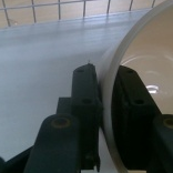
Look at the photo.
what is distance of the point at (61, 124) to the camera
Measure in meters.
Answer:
The camera is 0.072 meters from the point at (61, 124).
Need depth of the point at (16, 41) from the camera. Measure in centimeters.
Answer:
Somewhere near 21.9 centimeters.
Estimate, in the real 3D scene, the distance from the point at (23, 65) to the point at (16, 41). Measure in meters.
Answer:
It's about 0.031 meters.
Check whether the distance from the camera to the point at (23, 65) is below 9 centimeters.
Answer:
no
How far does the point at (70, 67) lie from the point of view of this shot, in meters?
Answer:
0.206 meters or so.
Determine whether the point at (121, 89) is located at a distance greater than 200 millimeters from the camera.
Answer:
no
